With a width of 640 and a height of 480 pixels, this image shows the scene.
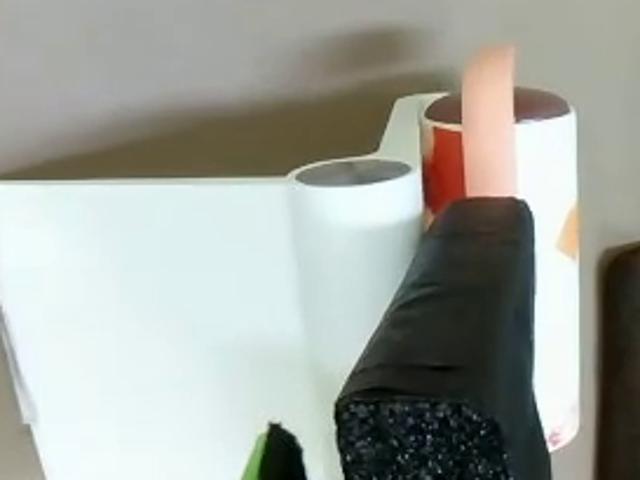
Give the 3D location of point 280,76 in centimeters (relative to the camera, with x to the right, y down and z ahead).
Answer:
(-1.2, -4.5, 23.5)

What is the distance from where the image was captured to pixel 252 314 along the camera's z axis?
18.2 centimetres

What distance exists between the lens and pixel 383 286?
158 millimetres

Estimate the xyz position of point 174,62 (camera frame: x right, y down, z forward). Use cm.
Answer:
(-3.9, -4.6, 21.9)

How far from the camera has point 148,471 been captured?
20.7 centimetres

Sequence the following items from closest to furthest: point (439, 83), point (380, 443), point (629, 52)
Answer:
point (380, 443)
point (439, 83)
point (629, 52)

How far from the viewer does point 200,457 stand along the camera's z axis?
0.200 m

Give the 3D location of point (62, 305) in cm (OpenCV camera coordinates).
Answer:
(-6.3, 1.6, 20.1)

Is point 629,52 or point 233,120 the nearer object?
point 233,120

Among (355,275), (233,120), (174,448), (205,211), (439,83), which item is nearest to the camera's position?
(355,275)

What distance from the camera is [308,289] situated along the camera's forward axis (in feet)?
0.541

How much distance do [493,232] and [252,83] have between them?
111mm

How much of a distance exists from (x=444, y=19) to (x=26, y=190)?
138mm

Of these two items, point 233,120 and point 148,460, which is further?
point 233,120

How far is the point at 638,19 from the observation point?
303 millimetres

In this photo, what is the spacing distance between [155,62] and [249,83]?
2.8cm

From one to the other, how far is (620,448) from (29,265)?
25.3cm

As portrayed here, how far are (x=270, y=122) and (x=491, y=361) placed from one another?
147 mm

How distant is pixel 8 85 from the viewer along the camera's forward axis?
7.82 inches

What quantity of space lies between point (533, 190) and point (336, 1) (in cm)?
8.0

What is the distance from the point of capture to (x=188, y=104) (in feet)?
0.732

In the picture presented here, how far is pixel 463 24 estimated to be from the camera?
0.860ft

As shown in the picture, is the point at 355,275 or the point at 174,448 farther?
the point at 174,448
